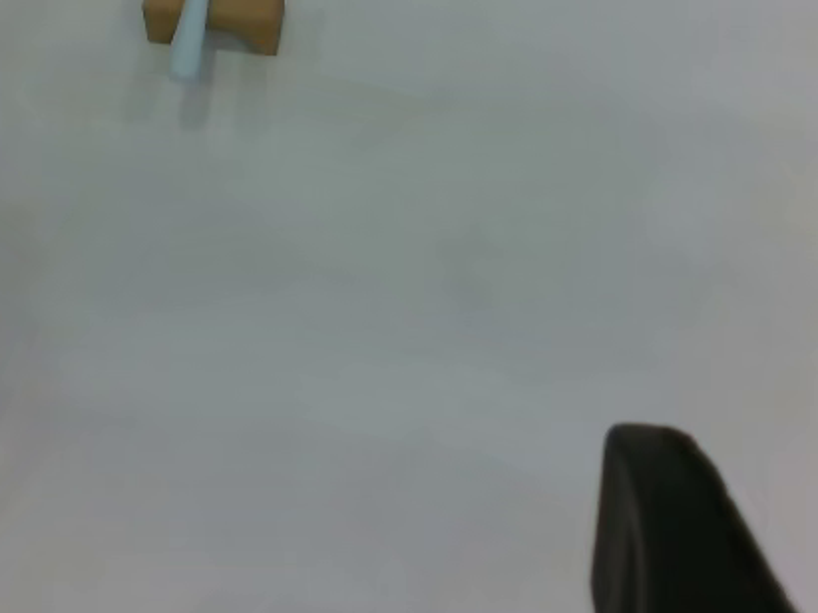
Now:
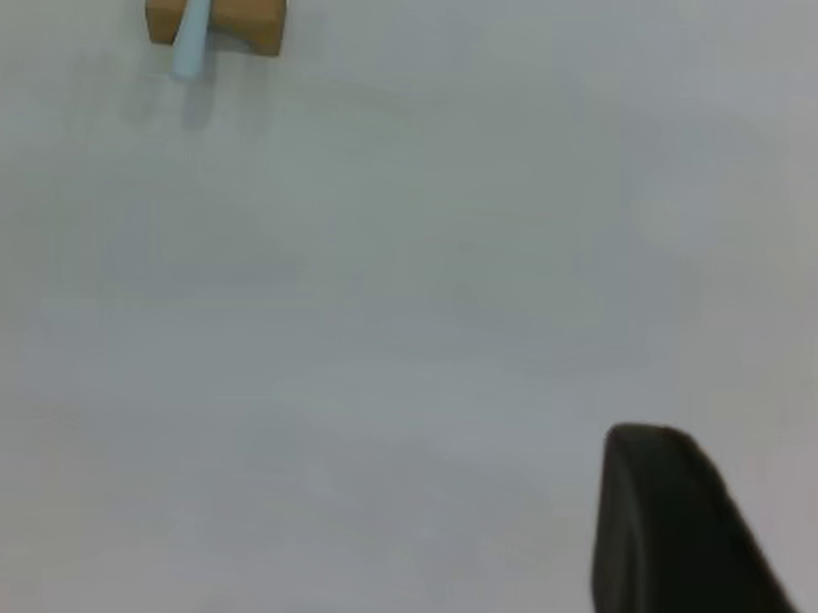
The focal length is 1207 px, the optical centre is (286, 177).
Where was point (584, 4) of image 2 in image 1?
[583, 3]
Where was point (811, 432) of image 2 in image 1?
[811, 432]
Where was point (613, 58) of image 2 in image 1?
[613, 57]
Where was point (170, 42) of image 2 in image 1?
[167, 42]
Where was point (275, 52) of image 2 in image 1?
[274, 51]
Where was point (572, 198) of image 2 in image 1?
[571, 197]
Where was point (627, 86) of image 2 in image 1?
[627, 85]
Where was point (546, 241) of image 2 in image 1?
[545, 241]
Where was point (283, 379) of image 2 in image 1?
[282, 379]
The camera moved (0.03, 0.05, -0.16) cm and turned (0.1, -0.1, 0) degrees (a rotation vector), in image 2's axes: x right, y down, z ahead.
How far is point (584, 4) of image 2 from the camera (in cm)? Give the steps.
Same point in image 1: (583, 3)
Lens distortion: small
Without the rotation = (583, 3) rotated by (-0.1, 0.1, 0) degrees = (585, 5)
Disparity in x = 585 - 584 = 1 px, too small to triangulate
Depth: about 57.7 cm
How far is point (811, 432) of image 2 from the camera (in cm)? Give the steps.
Same point in image 1: (811, 432)
Lens distortion: small
Without the rotation = (811, 432) rotated by (-0.1, 0.1, 0) degrees = (814, 434)
Disparity in x = 814 - 811 = 3 px, too small to triangulate
Depth: about 47.8 cm
